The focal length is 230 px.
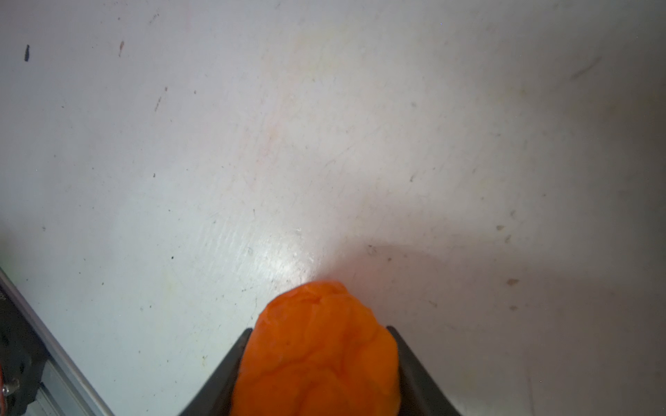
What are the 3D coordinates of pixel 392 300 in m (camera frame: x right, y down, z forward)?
(0.032, 0.040, 0.107)

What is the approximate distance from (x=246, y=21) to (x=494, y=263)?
166 mm

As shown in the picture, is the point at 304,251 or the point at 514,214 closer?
the point at 514,214

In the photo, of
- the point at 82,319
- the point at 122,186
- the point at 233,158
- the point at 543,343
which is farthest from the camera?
the point at 82,319

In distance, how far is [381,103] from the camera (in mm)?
106

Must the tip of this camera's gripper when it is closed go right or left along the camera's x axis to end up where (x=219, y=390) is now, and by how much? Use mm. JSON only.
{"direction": "left", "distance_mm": 29}

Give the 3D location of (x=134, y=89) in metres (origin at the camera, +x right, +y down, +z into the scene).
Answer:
(-0.130, -0.076, 0.162)

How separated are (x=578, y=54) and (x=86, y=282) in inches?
12.46

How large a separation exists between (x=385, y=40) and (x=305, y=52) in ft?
0.129

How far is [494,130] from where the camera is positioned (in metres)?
0.092

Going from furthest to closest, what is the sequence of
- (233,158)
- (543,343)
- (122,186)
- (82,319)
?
1. (82,319)
2. (122,186)
3. (233,158)
4. (543,343)

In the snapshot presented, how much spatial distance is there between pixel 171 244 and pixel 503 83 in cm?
19.3

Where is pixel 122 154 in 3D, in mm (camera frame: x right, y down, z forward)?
(-143, -36, 167)

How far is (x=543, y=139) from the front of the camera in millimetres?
88

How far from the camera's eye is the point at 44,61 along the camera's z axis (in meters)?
0.200

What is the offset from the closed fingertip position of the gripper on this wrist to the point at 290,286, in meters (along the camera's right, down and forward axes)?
(-0.017, -0.012, 0.029)

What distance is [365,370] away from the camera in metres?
0.067

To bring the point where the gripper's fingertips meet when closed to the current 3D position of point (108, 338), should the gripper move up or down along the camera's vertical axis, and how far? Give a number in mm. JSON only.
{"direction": "down", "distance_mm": 43}

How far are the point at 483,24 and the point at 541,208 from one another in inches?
2.82

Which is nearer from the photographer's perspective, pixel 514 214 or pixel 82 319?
pixel 514 214

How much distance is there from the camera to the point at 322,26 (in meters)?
0.115

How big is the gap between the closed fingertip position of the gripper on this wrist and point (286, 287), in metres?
0.037

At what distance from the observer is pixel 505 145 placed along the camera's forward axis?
3.60 inches

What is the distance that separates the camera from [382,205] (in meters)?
0.107

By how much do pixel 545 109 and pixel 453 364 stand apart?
0.333 feet

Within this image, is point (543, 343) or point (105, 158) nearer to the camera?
point (543, 343)

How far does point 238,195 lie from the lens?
0.133m
